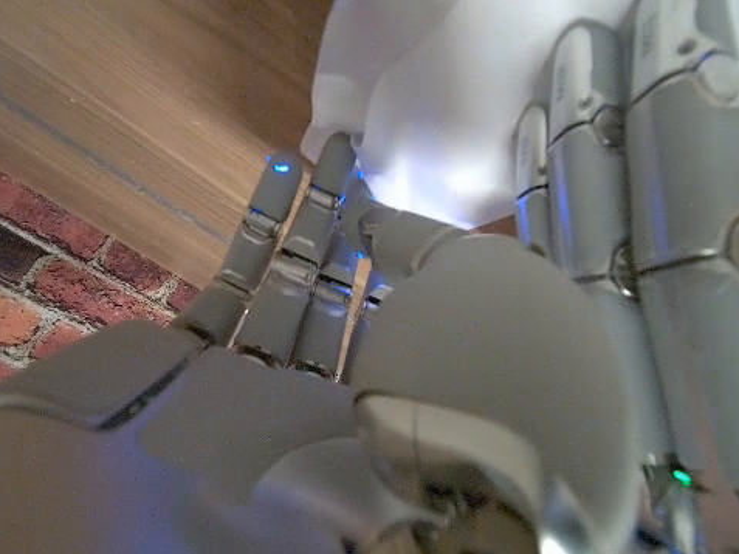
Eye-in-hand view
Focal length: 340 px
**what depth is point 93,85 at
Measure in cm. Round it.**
Roughly 17 cm.

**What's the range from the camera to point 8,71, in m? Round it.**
Roughly 0.18 m.

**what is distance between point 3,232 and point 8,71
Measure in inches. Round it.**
Roughly 16 in.

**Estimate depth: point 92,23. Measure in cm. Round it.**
Roughly 14 cm.

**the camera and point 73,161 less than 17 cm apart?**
No.

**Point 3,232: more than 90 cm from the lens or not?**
No.

